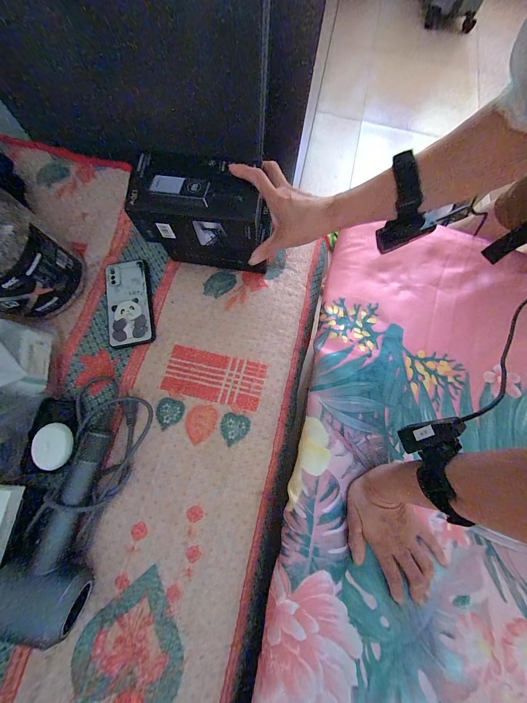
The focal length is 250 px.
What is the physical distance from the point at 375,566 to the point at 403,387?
0.255 metres

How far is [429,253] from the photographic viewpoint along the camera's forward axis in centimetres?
48.3

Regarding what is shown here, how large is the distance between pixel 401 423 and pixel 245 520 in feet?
0.924

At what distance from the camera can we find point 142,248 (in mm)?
484

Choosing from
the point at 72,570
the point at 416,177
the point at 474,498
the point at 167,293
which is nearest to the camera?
the point at 474,498

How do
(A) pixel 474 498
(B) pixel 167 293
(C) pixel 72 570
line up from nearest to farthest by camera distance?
(A) pixel 474 498
(C) pixel 72 570
(B) pixel 167 293

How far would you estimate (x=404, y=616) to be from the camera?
33.0 centimetres

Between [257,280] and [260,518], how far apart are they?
402 mm

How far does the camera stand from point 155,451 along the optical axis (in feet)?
1.302

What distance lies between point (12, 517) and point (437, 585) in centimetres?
56.8

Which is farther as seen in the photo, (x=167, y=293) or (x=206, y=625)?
(x=167, y=293)

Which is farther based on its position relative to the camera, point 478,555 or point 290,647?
point 478,555

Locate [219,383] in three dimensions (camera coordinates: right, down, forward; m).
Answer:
(-0.074, 0.053, 0.423)

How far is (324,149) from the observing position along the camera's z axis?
1268 millimetres

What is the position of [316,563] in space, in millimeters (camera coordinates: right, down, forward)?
(72, 286, 341)

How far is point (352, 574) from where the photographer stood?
0.342 meters

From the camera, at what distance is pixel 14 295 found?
384mm

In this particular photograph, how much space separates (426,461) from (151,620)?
16.13 inches

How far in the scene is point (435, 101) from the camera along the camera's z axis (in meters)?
1.659

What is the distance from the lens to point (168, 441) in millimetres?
402

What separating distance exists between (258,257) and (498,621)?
1.952 feet

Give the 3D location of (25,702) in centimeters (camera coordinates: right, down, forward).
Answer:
(-29.5, 43.5, 31.3)

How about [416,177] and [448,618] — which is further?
[448,618]
